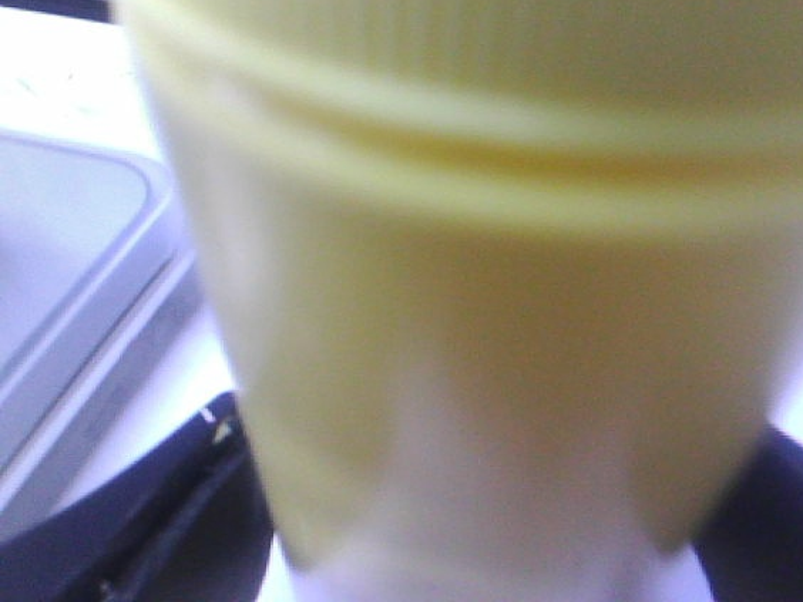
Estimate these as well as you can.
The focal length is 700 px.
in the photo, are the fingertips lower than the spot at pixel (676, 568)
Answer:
no
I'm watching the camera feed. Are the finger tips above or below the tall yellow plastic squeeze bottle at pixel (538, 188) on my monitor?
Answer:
below
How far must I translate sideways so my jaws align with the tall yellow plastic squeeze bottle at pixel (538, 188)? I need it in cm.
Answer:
right by 1.0
